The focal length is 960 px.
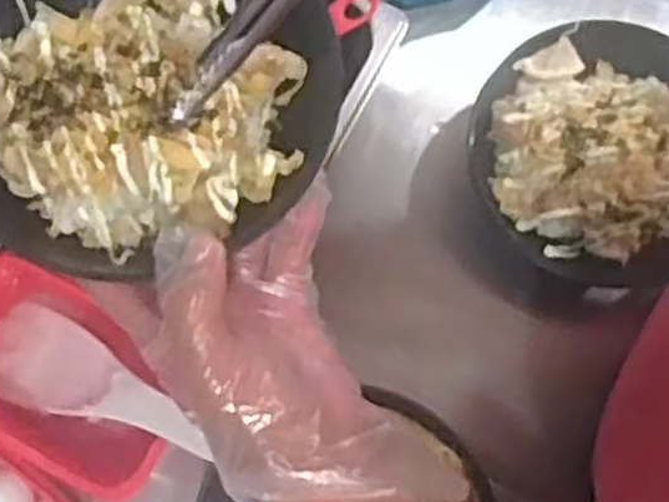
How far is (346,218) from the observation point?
75.0cm

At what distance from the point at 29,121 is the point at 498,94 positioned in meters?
0.357

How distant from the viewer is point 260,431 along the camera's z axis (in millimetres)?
375

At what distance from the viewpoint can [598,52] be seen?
26.42 inches

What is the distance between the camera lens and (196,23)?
457mm

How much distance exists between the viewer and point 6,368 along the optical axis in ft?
2.122

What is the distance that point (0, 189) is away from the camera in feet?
1.389

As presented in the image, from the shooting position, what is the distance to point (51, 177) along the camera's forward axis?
409 mm

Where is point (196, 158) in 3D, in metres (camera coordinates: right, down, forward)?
(-0.060, -0.040, 0.404)

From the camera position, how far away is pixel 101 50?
42.4 centimetres

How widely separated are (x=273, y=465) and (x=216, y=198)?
0.385 feet

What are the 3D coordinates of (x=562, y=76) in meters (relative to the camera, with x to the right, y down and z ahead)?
(0.157, -0.122, 0.664)

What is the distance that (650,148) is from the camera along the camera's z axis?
648 mm

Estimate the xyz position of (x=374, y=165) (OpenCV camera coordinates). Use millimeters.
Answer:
(30, -69, 752)
